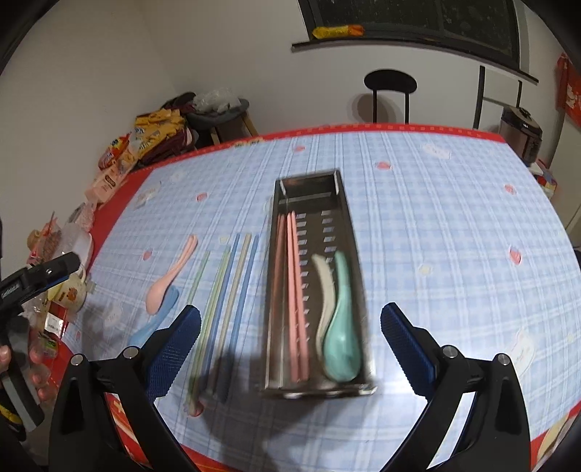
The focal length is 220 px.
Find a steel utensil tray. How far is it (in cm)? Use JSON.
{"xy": [348, 217], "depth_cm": 25.1}
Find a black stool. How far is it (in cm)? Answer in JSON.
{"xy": [390, 86], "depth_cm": 74.6}
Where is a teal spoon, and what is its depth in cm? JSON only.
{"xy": [343, 337], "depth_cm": 19.5}
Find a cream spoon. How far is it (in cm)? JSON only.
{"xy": [324, 286], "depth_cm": 22.9}
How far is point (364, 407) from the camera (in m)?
0.16
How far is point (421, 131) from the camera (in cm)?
40.1
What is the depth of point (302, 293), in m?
0.25
